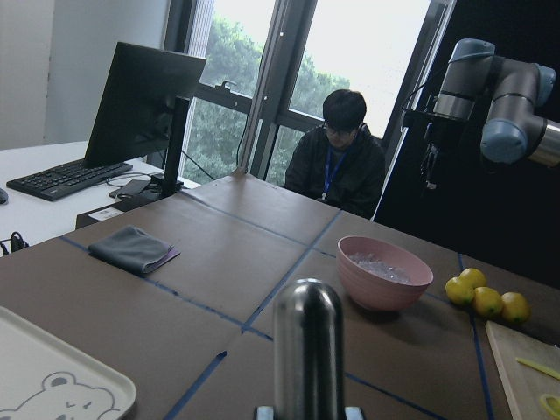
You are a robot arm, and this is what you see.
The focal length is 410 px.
Give the 3D distance separating point (148, 304) and point (351, 338). In centimeters, please.
About 35.4 cm
When you look at this picture and think about how far things are from the camera, which would you say is nearer, point (337, 384) or point (319, 187)?
Point (337, 384)
Which has more distance from the camera: point (549, 87) or point (117, 100)?
Point (117, 100)
Depth estimate for point (351, 338), please. In centimeters, please.
About 71.8 cm
Tell me if point (148, 304) is nearer to the camera than 40 cm.
No
I need the actual distance from point (117, 100) to point (337, 384), not the on-screen one. In centimeters, please.
About 107.1 cm
